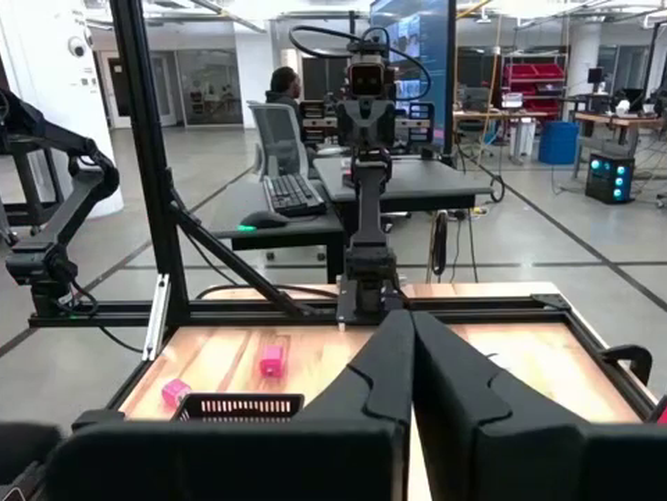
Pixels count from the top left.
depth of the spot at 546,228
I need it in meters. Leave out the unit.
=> 4.14
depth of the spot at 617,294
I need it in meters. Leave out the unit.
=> 2.88
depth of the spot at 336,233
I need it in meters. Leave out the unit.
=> 1.23
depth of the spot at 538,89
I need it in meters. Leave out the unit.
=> 5.50
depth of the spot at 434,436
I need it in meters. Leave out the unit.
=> 0.08
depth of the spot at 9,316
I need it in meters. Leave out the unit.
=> 2.87
